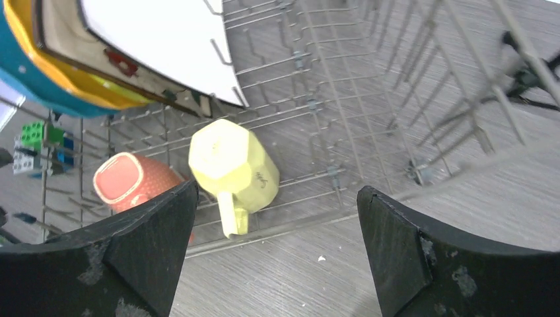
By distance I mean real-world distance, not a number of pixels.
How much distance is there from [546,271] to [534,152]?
0.452m

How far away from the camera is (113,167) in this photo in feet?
0.948

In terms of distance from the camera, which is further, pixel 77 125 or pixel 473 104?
pixel 77 125

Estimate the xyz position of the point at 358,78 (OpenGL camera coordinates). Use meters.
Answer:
(0.119, 0.125, -0.442)

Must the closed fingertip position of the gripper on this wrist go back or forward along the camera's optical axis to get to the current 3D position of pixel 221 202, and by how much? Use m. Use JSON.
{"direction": "forward", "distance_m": 0.137}

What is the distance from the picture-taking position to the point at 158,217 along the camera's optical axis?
4.11 inches

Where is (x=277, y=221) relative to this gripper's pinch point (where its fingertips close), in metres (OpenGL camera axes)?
(-0.003, -0.070, -0.250)

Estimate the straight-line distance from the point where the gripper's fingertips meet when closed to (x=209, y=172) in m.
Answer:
0.134

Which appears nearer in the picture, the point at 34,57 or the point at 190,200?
the point at 190,200

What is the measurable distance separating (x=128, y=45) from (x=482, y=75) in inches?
18.49

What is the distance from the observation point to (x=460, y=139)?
0.400 metres

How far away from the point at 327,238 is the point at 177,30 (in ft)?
1.063

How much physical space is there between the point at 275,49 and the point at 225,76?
126 mm

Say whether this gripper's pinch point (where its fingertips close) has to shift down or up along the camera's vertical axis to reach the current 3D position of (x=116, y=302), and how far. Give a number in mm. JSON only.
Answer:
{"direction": "down", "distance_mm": 23}

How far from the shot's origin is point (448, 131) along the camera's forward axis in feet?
1.318

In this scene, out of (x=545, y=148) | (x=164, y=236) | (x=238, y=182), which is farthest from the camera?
(x=545, y=148)

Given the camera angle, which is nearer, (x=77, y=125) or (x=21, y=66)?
(x=21, y=66)

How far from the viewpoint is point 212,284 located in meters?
0.386

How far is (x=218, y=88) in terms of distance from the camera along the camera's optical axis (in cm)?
36.5

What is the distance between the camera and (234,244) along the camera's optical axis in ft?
1.305

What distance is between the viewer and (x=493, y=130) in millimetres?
397

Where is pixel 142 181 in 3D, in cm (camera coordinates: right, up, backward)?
(-13.7, -2.2, -28.1)

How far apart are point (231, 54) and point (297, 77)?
0.409 feet

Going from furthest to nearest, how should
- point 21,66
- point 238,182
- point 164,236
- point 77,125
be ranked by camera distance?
point 77,125 → point 21,66 → point 238,182 → point 164,236

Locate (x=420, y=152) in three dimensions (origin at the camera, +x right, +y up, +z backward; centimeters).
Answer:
(19.6, 0.9, -40.2)

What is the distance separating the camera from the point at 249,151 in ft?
0.895

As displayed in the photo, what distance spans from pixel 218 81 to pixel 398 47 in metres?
0.285
